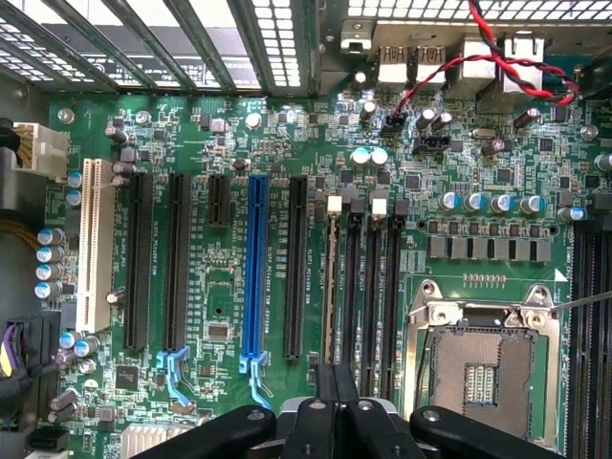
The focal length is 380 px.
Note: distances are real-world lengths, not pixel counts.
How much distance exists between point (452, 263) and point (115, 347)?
0.18 metres

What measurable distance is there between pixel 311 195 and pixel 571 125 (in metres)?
0.14

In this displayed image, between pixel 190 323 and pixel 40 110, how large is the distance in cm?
13.9

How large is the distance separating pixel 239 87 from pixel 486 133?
12.7cm

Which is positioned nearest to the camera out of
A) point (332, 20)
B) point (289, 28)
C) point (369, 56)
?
point (289, 28)

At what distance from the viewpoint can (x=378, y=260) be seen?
191 millimetres

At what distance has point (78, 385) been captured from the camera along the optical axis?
19.8cm

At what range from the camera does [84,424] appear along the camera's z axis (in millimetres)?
198

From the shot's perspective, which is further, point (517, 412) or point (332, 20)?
point (517, 412)

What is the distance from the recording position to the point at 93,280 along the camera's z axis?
0.18 m

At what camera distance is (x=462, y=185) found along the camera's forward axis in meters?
0.19

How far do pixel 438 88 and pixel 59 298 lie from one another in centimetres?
22.5

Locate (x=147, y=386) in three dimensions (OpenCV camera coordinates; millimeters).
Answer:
(-83, 81, 197)

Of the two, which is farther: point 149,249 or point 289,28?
point 149,249

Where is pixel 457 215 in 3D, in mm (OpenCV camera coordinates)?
(78, -9, 192)

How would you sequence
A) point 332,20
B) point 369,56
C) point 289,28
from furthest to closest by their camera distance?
point 369,56 → point 332,20 → point 289,28

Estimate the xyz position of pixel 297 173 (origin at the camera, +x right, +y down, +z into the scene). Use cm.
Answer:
(-0.4, -3.1, 19.6)

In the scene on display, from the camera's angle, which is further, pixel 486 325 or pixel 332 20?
pixel 486 325

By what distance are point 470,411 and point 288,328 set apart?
4.02 inches

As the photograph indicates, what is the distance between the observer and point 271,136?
0.645ft

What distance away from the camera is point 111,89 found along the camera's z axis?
0.20 m

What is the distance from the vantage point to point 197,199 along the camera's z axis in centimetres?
19.7

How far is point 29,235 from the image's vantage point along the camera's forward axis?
0.19 metres
